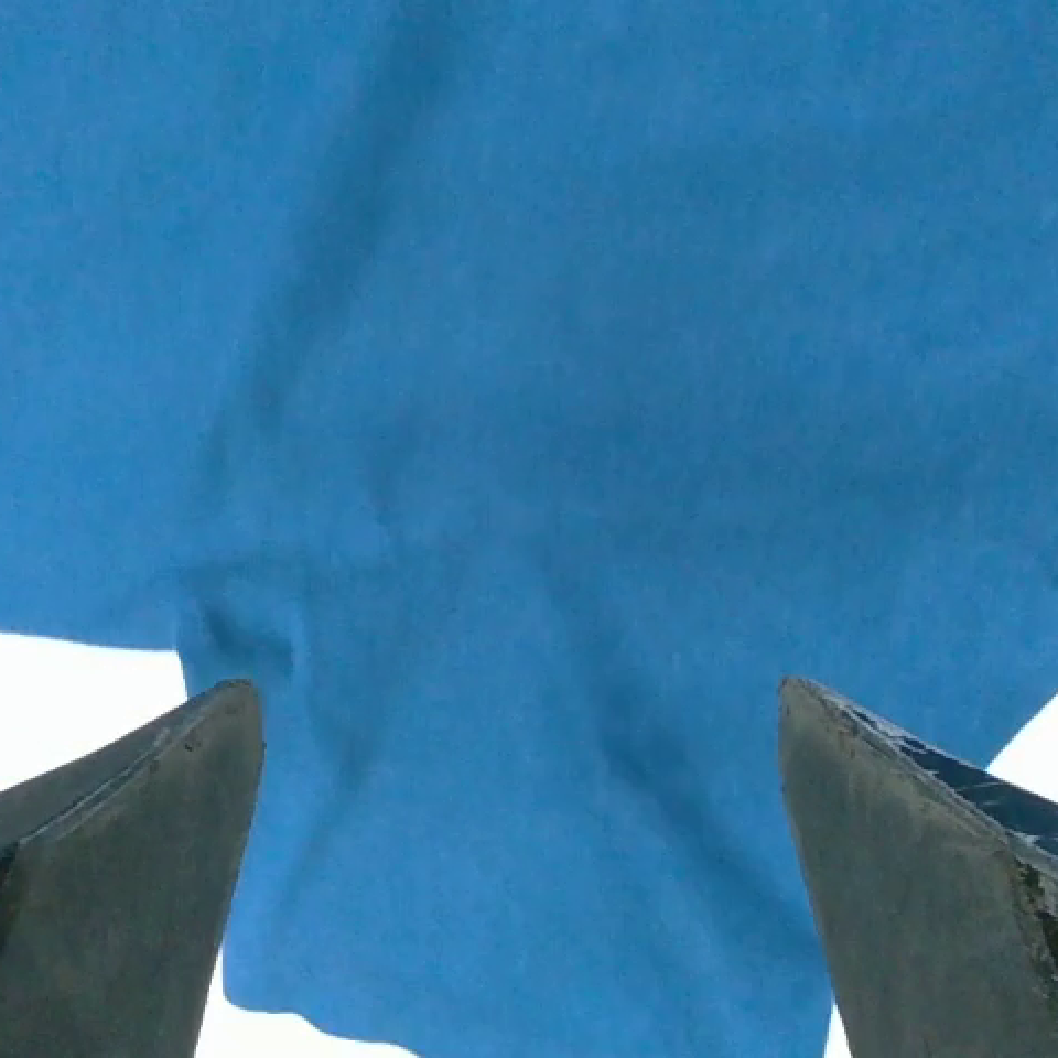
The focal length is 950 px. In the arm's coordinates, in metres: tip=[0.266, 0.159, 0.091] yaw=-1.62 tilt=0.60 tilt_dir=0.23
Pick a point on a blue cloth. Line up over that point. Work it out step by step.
Blue cloth: pixel (536, 369)
Going straight down, the gripper lands at: (582, 557)
Error right in the image ≈ -0.010 m
Error up in the image ≈ 0.045 m
Image right, in the arm's axes = (cos(yaw), sin(yaw)) = (cos(-1.62), sin(-1.62)) = (-0.049, -0.999)
Image up, in the arm's axes = (-sin(yaw), cos(yaw)) = (0.999, -0.049)
Move = error right × image right + error up × image up = -0.010 × (-0.049, -0.999) + 0.045 × (0.999, -0.049) = (0.045, 0.008) m
Target = tip + move = (0.266, 0.159) + (0.045, 0.008) = (0.311, 0.167) m
Distance to move = √(0.045² + 0.008²) = 0.046 m
Lined up before the move (within 0.02 m)? 0.046 ≥ 0.02, so no
